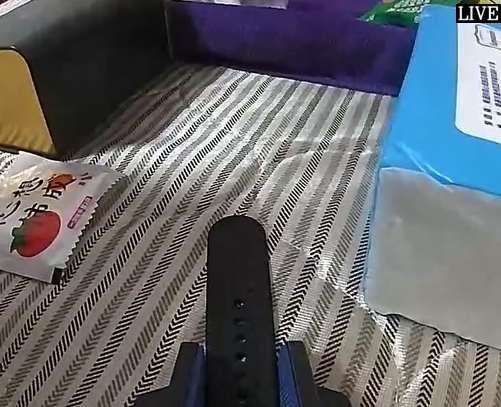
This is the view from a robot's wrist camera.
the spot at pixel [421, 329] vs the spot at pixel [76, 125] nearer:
The spot at pixel [421, 329].
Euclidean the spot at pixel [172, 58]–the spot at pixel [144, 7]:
46 millimeters.
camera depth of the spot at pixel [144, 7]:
227 millimeters.
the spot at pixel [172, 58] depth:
268 millimeters.
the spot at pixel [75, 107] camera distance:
200 millimeters.
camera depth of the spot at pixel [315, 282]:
145 millimeters.
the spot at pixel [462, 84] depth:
125 millimeters.
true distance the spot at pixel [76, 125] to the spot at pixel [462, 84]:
173 millimeters.
